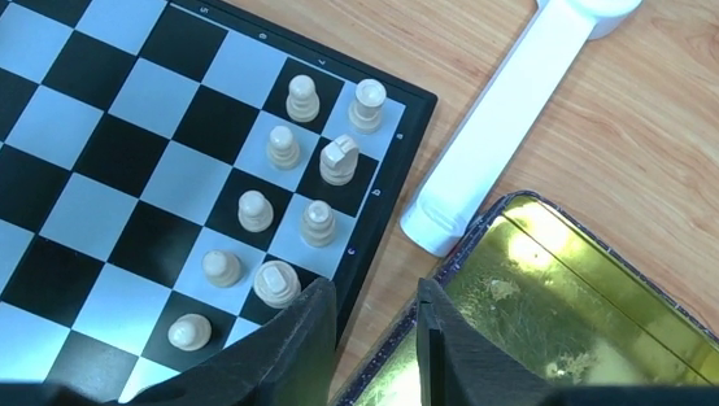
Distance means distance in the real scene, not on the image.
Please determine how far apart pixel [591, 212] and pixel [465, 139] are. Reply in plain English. 0.086 m
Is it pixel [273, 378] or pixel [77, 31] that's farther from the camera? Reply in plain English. Pixel [77, 31], by depth.
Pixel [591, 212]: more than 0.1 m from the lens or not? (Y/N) Y
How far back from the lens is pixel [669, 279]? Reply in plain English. About 0.296 m from the camera.
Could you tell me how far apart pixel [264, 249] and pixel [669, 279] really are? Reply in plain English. Looks like 0.219 m.
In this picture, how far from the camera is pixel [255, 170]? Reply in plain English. I'd say 0.271 m.
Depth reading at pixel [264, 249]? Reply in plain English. It's about 0.262 m away.
